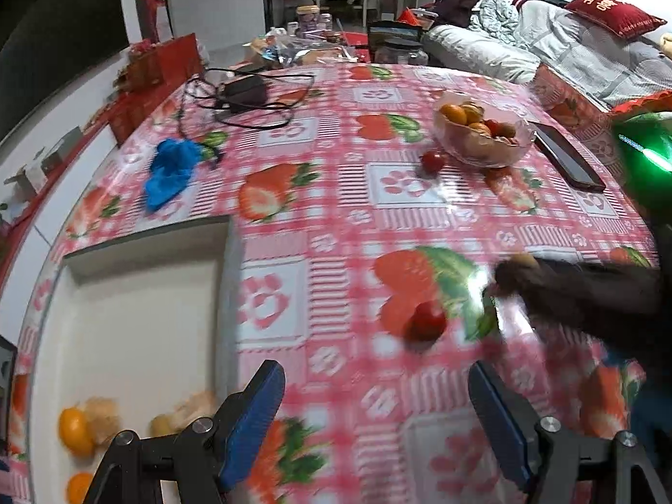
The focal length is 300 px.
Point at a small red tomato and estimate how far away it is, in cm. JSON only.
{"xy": [430, 320], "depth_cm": 18.1}
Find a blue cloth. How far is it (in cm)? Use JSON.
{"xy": [171, 167], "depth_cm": 26.8}
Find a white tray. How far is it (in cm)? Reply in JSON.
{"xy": [139, 323], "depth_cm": 17.7}
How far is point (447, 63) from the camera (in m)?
1.662
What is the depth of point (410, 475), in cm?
14.3
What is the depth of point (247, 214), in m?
0.244
